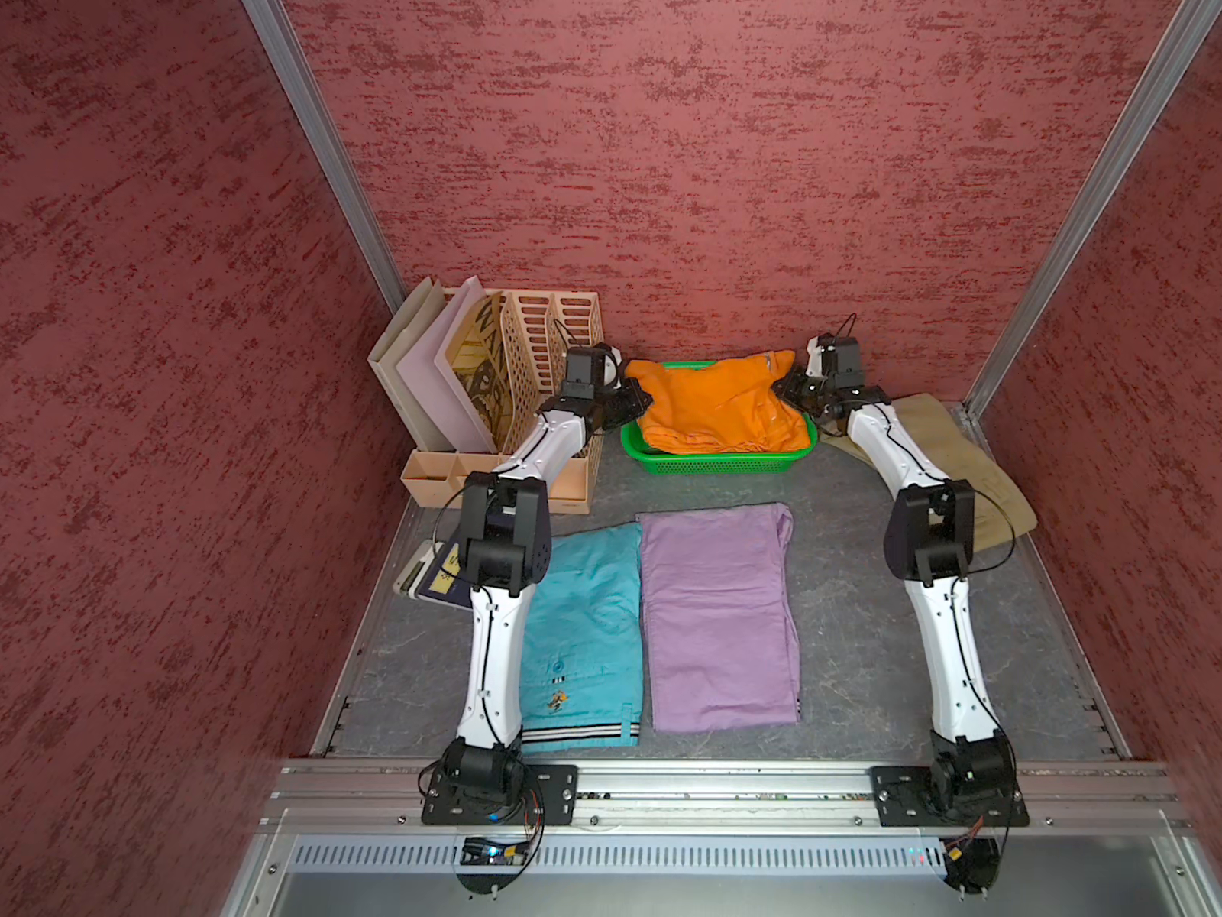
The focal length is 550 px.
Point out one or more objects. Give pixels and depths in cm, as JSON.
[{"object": "lilac folder", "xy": [457, 426], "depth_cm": 97.5}, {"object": "brown patterned book", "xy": [476, 359], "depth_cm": 99.8}, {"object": "grey folder", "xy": [384, 361], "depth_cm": 86.8}, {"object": "teal folded shorts", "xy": [582, 682], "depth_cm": 82.3}]
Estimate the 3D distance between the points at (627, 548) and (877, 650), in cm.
44.5
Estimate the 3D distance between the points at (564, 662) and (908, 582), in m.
0.515
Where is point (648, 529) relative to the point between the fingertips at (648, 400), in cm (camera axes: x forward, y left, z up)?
-5.2, -0.2, -24.1
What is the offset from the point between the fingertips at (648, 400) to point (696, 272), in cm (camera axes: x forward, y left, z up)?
-4.9, -9.0, 23.0
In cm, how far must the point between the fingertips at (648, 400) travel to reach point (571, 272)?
27.3
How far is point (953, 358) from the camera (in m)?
1.175
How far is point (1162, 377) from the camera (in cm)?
78.4
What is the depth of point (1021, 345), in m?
1.110
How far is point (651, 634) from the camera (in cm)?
87.8
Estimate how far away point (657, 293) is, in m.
1.054
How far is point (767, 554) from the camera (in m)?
0.969
